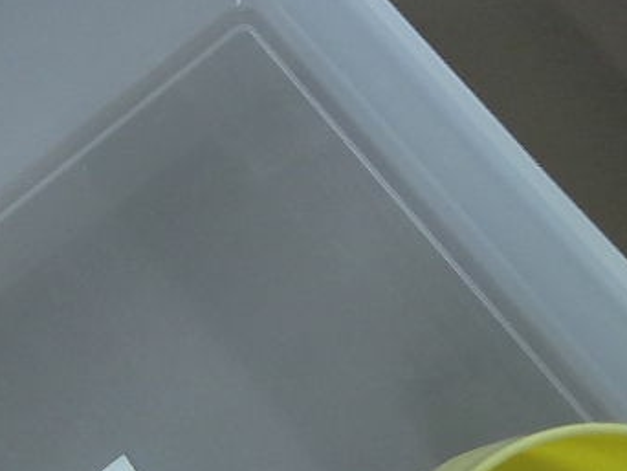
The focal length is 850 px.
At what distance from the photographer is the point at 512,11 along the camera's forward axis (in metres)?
0.285

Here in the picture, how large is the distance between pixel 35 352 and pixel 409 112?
0.146 meters

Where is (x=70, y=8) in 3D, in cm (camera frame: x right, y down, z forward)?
(-6.8, -6.3, 23.7)

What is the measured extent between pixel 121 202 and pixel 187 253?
2.9 centimetres

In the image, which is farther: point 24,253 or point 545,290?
point 24,253

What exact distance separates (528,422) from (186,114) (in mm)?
149

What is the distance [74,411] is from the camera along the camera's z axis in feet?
0.912

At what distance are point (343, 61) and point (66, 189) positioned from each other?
0.104 m

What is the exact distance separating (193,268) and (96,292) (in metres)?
0.033

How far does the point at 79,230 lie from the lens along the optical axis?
28.7 centimetres

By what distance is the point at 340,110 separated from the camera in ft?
0.930

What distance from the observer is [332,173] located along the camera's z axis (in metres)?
0.281

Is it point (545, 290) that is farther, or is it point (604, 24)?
point (604, 24)

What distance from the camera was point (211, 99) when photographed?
0.289 metres

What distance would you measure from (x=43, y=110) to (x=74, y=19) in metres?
0.042

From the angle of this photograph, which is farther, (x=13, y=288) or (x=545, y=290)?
(x=13, y=288)

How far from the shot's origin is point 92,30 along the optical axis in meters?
0.251

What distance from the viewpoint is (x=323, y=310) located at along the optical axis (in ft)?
0.903

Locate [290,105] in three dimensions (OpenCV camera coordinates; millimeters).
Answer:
(-8, -44, 286)

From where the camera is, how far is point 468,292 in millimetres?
272

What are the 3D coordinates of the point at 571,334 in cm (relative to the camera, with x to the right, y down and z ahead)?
(7.7, 2.9, 25.4)
